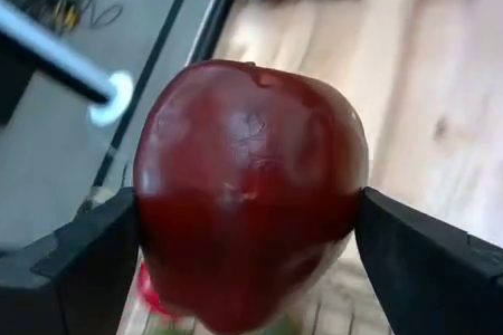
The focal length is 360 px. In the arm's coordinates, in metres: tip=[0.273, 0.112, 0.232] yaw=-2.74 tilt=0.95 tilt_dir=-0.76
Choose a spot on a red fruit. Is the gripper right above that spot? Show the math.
Red fruit: pixel (253, 154)
Spot straight below the gripper: (248, 203)
Gap right in the image ~ 0.013 m
Gap up in the image ~ 0.003 m
Image right, in the arm's axes = (cos(yaw), sin(yaw)) = (cos(-2.74), sin(-2.74)) = (-0.920, -0.391)
Image up, in the arm's axes = (-sin(yaw), cos(yaw)) = (0.391, -0.920)
Move = gap right * image right + gap up * image up = 0.013 * (-0.920, -0.391) + 0.003 * (0.391, -0.920) = (-0.011, -0.008) m
Goal = tip + move = (0.273, 0.112) + (-0.011, -0.008) = (0.262, 0.104) m
Distance to move = sqrt((-0.011)**2 + (-0.008)**2) = 0.014 m
Lined up (within 0.02 m)? 0.014 < 0.02, so yes
